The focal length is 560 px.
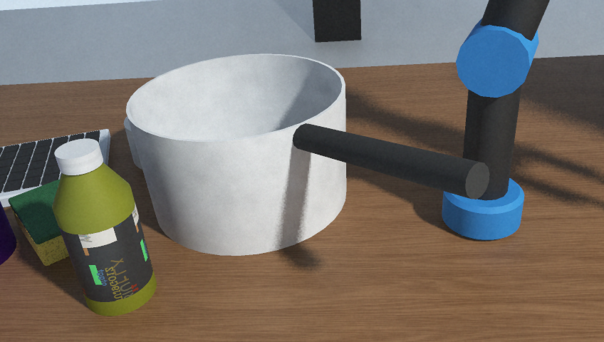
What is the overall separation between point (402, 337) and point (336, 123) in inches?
7.31

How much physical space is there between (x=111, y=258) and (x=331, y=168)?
0.649 feet

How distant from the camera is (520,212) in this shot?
48.0 cm

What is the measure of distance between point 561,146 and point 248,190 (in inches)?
14.37

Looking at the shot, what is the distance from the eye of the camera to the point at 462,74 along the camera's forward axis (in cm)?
42.1

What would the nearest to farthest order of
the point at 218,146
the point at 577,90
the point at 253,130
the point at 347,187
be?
the point at 218,146 → the point at 347,187 → the point at 253,130 → the point at 577,90

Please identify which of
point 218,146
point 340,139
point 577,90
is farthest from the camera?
point 577,90

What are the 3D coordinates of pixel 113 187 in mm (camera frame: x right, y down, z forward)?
(-136, 12, 404)

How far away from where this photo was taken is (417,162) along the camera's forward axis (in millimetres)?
343

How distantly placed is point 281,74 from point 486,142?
0.242 m

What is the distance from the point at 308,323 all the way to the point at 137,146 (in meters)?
0.215

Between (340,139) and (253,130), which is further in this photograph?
(253,130)

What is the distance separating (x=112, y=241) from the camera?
0.408m

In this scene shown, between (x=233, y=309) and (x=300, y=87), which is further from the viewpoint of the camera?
(x=300, y=87)

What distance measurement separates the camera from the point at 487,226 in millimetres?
472

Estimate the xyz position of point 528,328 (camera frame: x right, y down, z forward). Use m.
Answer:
(0.160, 0.112, 0.398)

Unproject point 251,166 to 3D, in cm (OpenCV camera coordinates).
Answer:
(-4.0, -0.4, 44.5)

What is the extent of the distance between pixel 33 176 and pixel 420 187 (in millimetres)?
413

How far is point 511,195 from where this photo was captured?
1.571ft

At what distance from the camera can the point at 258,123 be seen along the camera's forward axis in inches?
25.14

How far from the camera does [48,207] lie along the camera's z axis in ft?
1.722

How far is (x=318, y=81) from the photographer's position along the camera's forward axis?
575 mm
